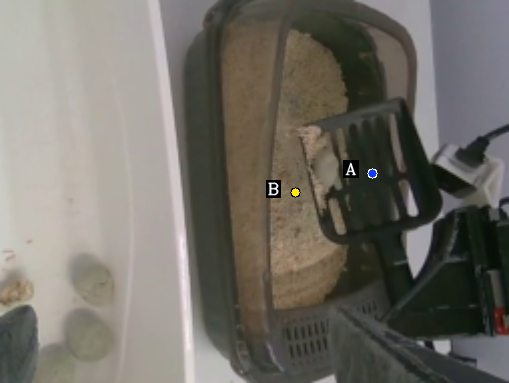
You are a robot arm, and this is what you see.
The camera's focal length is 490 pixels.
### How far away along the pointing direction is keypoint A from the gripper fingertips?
Something like 235 millimetres.

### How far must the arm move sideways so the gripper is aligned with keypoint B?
It comes to 113 millimetres to the right.

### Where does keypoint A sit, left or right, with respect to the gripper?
Confirmed: right.

